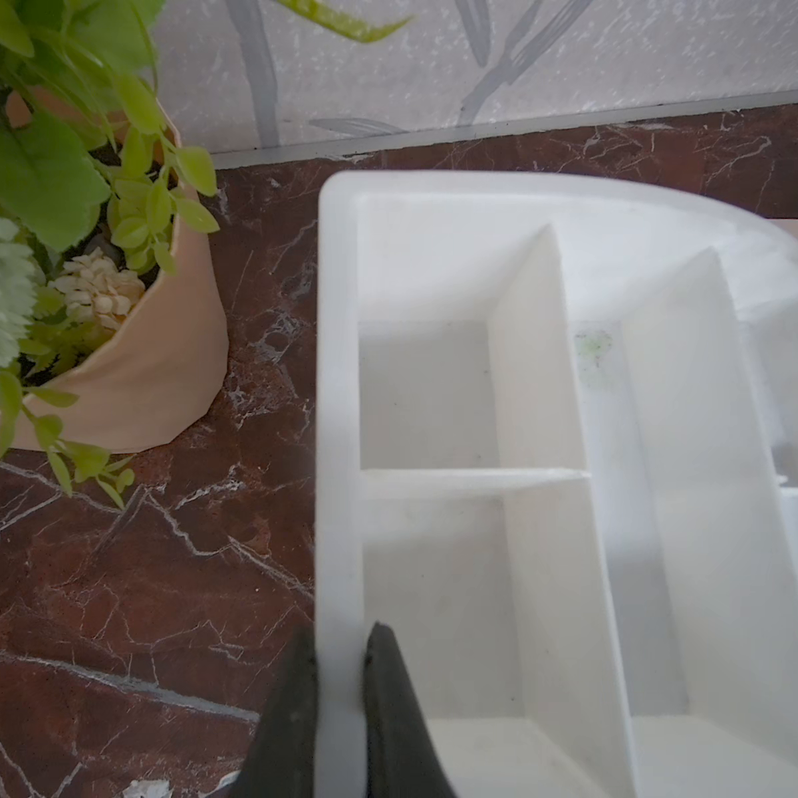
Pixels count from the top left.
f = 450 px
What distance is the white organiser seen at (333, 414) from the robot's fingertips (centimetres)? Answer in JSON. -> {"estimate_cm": 4.7}
